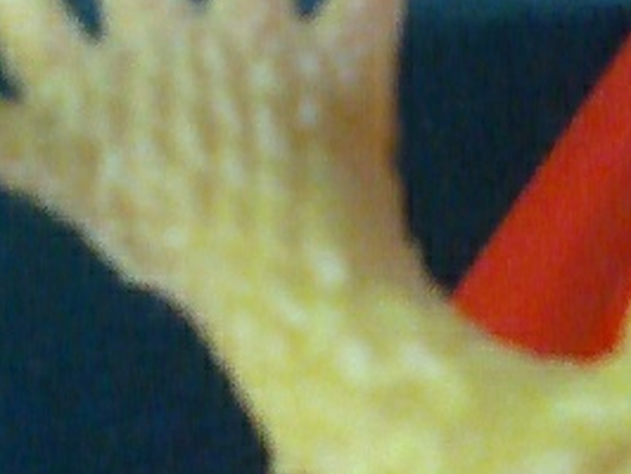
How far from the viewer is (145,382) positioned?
0.152 metres

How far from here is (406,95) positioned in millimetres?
151

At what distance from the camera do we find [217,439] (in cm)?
15.2

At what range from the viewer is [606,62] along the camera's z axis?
151 millimetres

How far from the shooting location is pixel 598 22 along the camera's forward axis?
0.150 metres

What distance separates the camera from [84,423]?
0.152 metres

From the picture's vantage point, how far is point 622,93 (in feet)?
0.403

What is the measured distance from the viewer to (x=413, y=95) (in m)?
0.151
